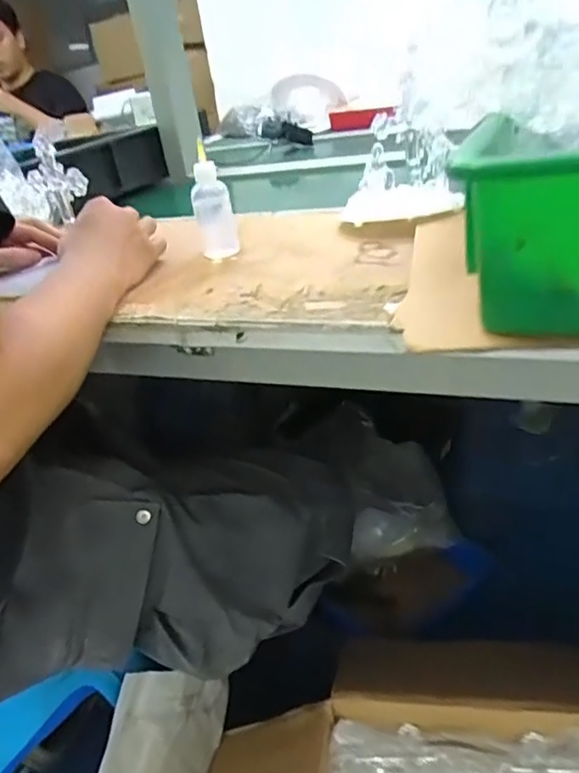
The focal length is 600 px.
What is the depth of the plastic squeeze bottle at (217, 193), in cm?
58.3
